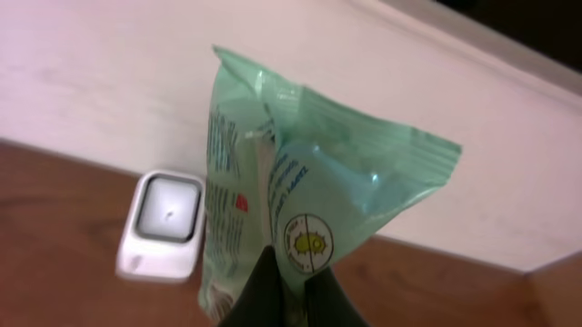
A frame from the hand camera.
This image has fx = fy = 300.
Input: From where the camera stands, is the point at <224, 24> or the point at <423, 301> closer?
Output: Of the point at <224, 24> and the point at <423, 301>, the shallower in depth is the point at <224, 24>.
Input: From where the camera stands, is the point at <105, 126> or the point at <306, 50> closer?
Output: Of the point at <105, 126> and the point at <306, 50>, the shallower in depth is the point at <306, 50>.
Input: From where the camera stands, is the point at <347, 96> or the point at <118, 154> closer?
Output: Of the point at <347, 96> and the point at <118, 154>, the shallower in depth is the point at <347, 96>.
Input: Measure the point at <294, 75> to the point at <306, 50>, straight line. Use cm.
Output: The Euclidean distance from the point at <294, 75> to the point at <306, 50> measures 3.4 cm.
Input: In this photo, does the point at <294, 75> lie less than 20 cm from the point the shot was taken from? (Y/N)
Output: N
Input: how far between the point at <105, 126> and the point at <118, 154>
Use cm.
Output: From the point at <105, 126> to the point at <118, 154> it is 5.6 cm.
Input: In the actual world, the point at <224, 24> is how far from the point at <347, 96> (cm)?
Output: In the real scene, the point at <224, 24> and the point at <347, 96> are separated by 16.4 cm, point to point.
